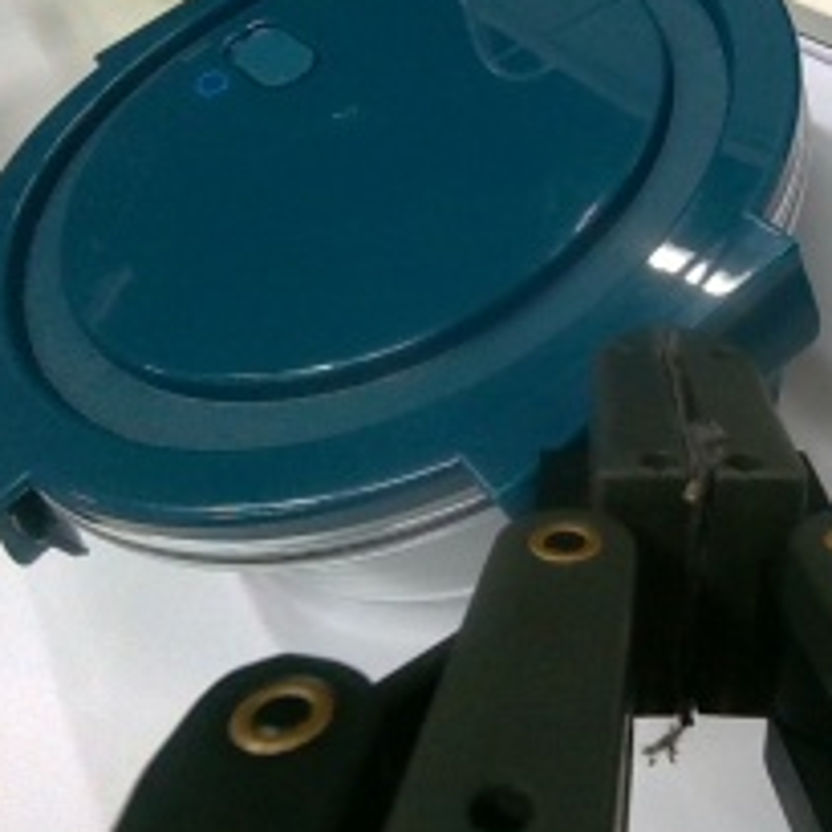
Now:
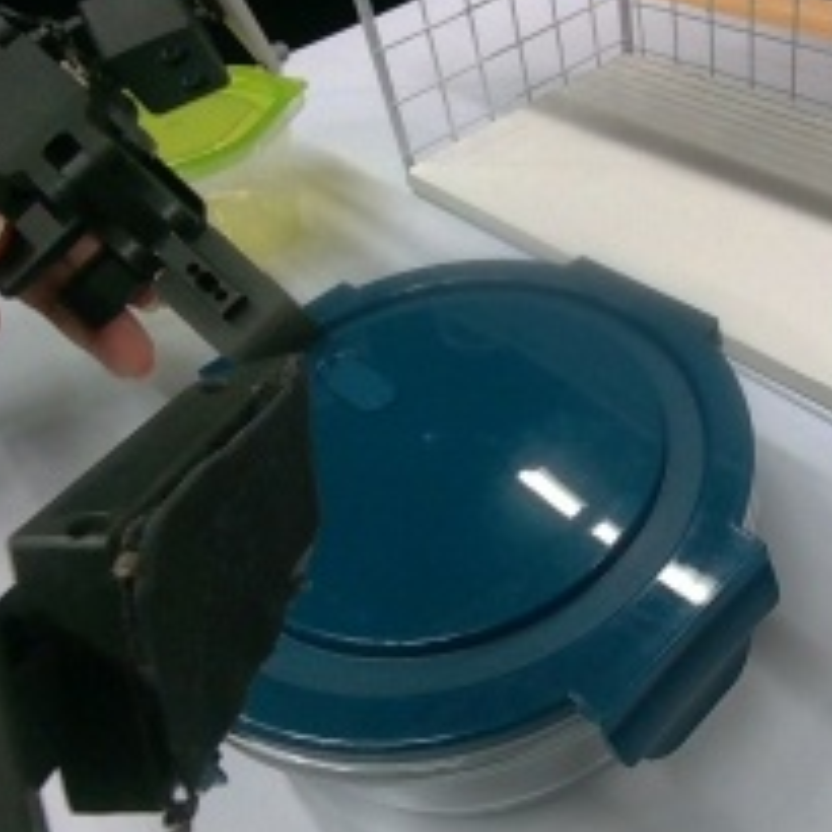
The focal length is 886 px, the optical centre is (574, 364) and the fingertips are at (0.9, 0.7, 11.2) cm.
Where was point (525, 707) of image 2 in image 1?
[416, 465]
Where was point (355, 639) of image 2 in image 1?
[213, 375]
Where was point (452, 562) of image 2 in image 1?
[352, 268]
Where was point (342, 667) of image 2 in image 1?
[203, 416]
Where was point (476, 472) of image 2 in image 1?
[399, 155]
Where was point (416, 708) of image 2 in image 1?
[279, 463]
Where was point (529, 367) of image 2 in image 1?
[499, 21]
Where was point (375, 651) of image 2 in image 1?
[242, 391]
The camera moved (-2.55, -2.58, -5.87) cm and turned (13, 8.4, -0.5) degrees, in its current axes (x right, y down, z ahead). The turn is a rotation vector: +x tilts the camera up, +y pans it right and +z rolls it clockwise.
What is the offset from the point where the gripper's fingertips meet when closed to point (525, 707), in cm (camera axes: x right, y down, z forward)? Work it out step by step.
Match in image 1: (416, 465)
Lens distortion: small
Without the rotation = (416, 465) rotated by (-13, -8.4, 0.5) degrees = (262, 685)
Shift in x = 262 - 525 = -263 px
Pixels from centre = 262 - 574 = -312 px
Depth = (focal length * move right - pixels from centre * move ahead) / shift = (886 * (-2.55) - (-312) * (-5.87)) / (-263) = (-2259.3 - 1831.44) / (-263) = -4090.74 / (-263) = 15.6 cm
Right of the camera = (x - centre x) * depth / focal length = (525 - 574) * 15.6 / 886 = -0.9 cm
Down from the camera = (y - centre y) * depth / focal length = (707 - 364) * 15.6 / 886 = 6.0 cm
Offset = (right, down, depth) - fingertips = (-0.9, 6.0, 15.6) - (0.9, 0.7, 11.2) = (-1.8, 5.3, 4.4) cm
Between the fingers? no
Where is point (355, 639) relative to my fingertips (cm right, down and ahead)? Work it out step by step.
Match in image 1: (213, 375)
Lens distortion: small
Without the rotation = (213, 375) rotated by (-13, -8.4, 0.5) degrees = (35, 585)
Shift in x = 35 - 355 = -320 px
Pixels from centre = 35 - 574 = -539 px
Depth = (focal length * move right - pixels from centre * move ahead) / shift = (886 * (-2.55) - (-539) * (-5.87)) / (-320) = (-2259.3 - 3163.93) / (-320) = -5423.23 / (-320) = 16.9 cm
Right of the camera = (x - centre x) * depth / focal length = (355 - 574) * 16.9 / 886 = -4.2 cm
Down from the camera = (y - centre y) * depth / focal length = (639 - 364) * 16.9 / 886 = 5.2 cm
Offset = (right, down, depth) - fingertips = (-4.2, 5.2, 16.9) - (0.9, 0.7, 11.2) = (-5.1, 4.5, 5.7) cm
Between the fingers? no
